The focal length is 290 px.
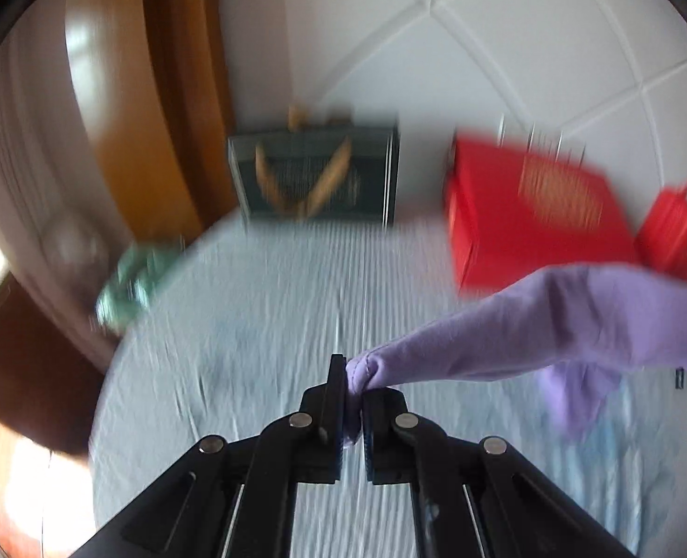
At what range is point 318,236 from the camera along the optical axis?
18.99 inches

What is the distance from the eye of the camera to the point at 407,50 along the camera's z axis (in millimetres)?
389

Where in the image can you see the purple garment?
(528,335)

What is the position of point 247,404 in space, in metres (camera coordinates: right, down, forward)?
(-0.110, 0.142, 0.294)

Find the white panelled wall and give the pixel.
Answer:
(491, 46)

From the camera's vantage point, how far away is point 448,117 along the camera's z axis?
0.479 meters

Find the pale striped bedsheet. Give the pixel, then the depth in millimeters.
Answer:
(267, 331), 361 millimeters

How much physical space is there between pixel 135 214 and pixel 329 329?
0.609 metres

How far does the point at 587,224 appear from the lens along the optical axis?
0.330m

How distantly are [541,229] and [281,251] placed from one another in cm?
39.7

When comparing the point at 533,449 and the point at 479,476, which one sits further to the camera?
the point at 533,449

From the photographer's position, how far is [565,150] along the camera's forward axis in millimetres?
478

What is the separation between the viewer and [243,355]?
1.104 ft

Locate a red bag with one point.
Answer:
(677,233)

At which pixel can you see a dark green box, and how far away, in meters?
[314, 177], 0.428 meters

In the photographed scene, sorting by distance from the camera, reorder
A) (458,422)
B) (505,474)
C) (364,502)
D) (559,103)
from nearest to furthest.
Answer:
(505,474) → (364,502) → (458,422) → (559,103)

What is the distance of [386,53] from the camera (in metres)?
0.398

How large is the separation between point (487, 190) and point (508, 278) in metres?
0.126

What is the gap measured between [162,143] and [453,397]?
669 millimetres

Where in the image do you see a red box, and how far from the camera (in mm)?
(533, 219), 335 mm

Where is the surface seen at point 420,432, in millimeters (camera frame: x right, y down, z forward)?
(21, 41, 67)

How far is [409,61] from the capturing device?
0.405 m

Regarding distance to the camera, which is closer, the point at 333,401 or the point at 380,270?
the point at 333,401
